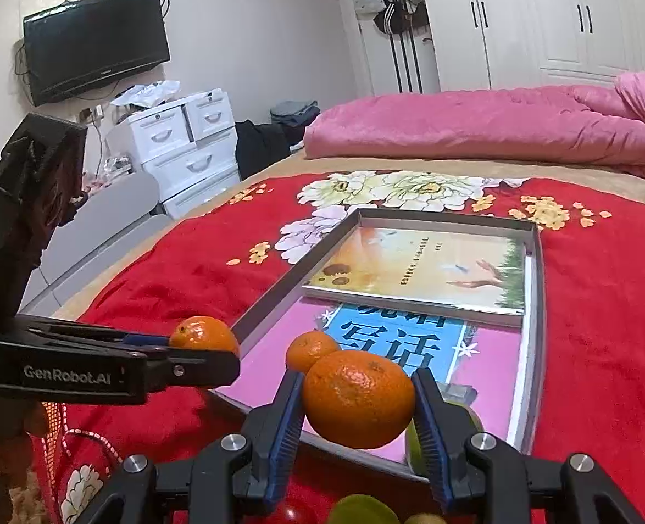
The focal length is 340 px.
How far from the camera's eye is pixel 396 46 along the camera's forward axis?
9.201ft

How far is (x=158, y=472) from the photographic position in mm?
68

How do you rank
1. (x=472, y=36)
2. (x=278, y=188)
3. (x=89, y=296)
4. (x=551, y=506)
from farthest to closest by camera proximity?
(x=472, y=36)
(x=278, y=188)
(x=89, y=296)
(x=551, y=506)

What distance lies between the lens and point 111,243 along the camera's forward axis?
3.724ft

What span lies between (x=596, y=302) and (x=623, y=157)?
1.749 feet

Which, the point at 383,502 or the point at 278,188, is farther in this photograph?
the point at 278,188

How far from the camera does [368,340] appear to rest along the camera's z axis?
26.1cm

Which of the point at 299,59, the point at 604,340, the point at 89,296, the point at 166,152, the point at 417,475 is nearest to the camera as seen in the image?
the point at 417,475

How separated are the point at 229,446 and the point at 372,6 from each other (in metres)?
3.648

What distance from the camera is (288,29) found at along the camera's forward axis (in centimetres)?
226.7

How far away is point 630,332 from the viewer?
0.587 feet

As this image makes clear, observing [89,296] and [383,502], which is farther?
[89,296]

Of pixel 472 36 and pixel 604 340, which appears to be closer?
pixel 604 340

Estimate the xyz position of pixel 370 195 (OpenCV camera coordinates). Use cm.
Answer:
(7.4, -10.5, 51.7)

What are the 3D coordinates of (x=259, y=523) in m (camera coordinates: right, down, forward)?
(-0.042, 0.150, 0.151)

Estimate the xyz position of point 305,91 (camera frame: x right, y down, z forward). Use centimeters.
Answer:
(-17.1, -143.3, 257.8)

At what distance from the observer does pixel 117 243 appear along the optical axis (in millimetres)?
1133

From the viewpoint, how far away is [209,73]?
5.903ft

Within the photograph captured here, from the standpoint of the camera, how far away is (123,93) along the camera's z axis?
4.090 feet

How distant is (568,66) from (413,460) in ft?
9.000

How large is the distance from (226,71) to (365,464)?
2.318m

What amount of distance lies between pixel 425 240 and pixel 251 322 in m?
0.208

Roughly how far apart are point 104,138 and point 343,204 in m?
1.442
